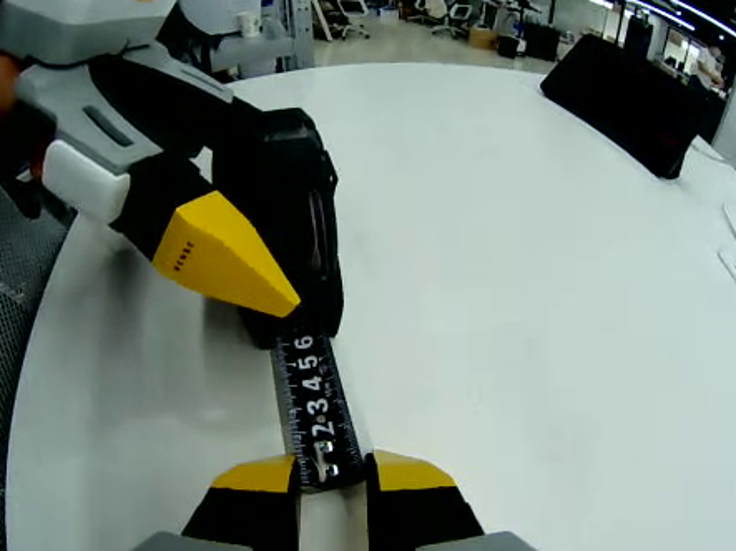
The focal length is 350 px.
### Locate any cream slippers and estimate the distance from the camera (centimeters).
I can't find the cream slippers in this picture.

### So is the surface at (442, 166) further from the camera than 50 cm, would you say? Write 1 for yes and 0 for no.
0

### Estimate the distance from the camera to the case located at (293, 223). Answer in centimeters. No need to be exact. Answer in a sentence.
I'd estimate 12 cm.

